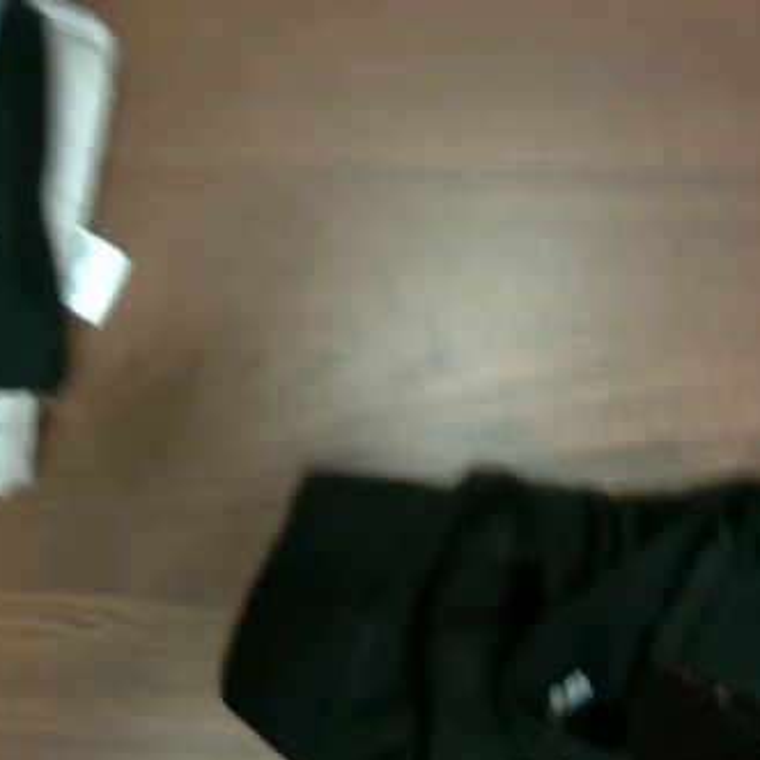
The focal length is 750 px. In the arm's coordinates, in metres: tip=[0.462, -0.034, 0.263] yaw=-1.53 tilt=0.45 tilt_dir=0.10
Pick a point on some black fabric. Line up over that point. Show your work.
Black fabric: pixel (444, 598)
Where the gripper would land: (293, 479)
Error right in the picture ≈ 0.069 m
Error up in the picture ≈ -0.050 m
Picture right, in the arm's axes = (cos(yaw), sin(yaw)) = (cos(-1.53), sin(-1.53)) = (0.041, -0.999)
Picture up, in the arm's axes = (-sin(yaw), cos(yaw)) = (0.999, 0.041)
Move = error right · picture right + error up · picture up = 0.069 · (0.041, -0.999) + (-0.050) · (0.999, 0.041) = (-0.047, -0.071) m
Goal = tip + move = (0.462, -0.034) + (-0.047, -0.071) = (0.415, -0.105) m
Length of the move = √((-0.047)² + (-0.071)²) = 0.085 m
Lined up before the move (within 0.02 m)? 0.085 ≥ 0.02, so no
